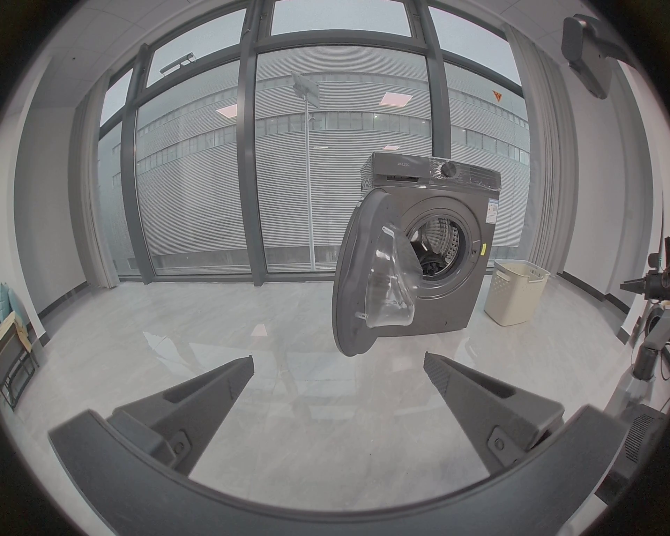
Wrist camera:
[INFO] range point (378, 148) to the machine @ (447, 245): 89.3 centimeters.
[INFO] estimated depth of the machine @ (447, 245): 80.0 centimeters.
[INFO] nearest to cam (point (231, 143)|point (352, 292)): Point (352, 292).
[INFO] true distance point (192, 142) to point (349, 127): 129.5 centimeters.
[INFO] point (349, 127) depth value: 113.1 centimeters.
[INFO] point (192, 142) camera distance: 108.6 centimeters.
